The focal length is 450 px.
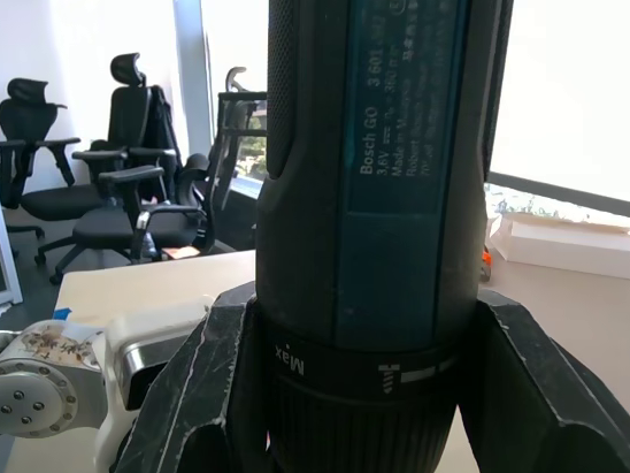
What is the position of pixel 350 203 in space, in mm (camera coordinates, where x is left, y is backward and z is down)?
(-5, -63, -5)

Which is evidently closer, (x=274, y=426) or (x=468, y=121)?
(x=468, y=121)

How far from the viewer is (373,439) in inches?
2.89

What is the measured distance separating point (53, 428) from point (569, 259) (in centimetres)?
64.2

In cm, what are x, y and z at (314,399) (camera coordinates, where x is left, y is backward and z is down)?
(0.0, -7.2, 2.6)

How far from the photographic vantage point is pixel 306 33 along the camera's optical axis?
0.06 metres

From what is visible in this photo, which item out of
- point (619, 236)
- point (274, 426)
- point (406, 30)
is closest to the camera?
point (406, 30)

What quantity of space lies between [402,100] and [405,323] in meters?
0.03

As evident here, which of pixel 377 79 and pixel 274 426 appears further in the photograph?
pixel 274 426

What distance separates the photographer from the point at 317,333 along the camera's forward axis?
69 millimetres

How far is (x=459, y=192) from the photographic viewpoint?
0.06 meters

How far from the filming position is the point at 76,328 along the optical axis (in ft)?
0.97

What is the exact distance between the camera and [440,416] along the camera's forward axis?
3.05 inches

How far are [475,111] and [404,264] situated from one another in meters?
0.02

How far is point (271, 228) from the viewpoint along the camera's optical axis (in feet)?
0.23

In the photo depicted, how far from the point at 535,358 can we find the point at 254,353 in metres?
0.04

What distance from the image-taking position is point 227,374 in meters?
0.06

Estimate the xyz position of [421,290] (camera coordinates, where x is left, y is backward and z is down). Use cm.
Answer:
(-1.6, -6.6, 0.8)

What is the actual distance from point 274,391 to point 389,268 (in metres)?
0.03

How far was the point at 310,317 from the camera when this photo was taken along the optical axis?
0.07 m

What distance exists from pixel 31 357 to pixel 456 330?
277 mm

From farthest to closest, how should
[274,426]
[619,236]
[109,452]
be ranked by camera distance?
[619,236] → [109,452] → [274,426]

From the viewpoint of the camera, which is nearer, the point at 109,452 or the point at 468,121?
the point at 468,121
